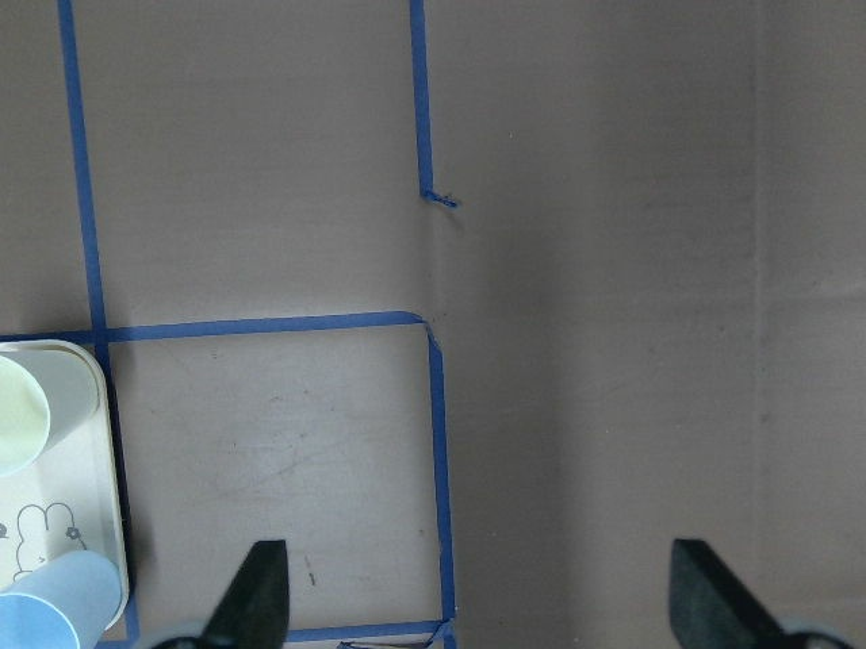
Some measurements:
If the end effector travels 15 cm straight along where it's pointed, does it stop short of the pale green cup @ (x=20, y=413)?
yep
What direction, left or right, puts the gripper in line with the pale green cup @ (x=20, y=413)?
left
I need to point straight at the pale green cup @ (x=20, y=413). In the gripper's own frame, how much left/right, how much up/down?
31.7 cm left; 3.8 cm down
